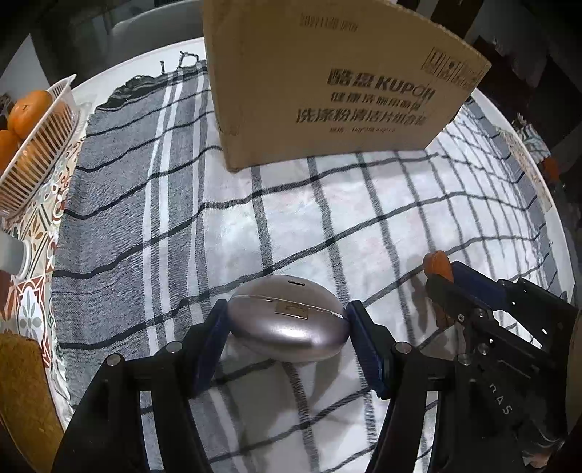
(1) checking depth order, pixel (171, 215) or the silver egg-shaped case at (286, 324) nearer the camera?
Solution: The silver egg-shaped case at (286, 324) is nearer.
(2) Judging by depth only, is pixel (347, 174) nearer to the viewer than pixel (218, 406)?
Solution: No
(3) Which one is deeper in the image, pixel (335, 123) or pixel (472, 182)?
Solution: Pixel (472, 182) is further away.
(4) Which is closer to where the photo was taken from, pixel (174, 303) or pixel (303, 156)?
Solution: Pixel (174, 303).
